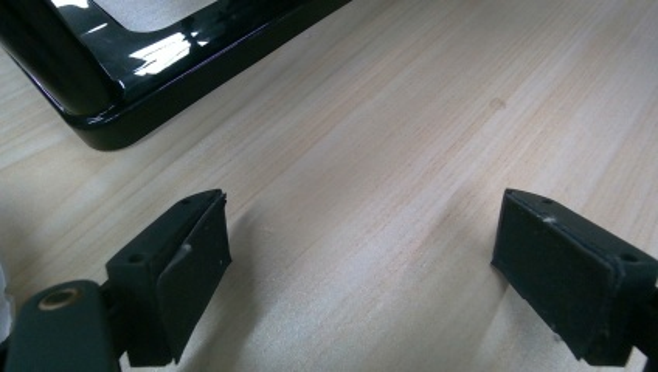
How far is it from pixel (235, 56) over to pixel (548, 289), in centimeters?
Looks like 12.7 centimeters.
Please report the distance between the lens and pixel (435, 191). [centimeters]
Around 11.6 centimeters.
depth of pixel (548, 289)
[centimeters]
The camera is 6.9 centimeters from pixel (548, 289).
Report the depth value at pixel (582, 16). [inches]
Somewhere near 6.3 inches.
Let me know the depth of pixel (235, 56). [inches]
The depth is 5.2 inches.
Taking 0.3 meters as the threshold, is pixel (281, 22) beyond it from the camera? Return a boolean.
False
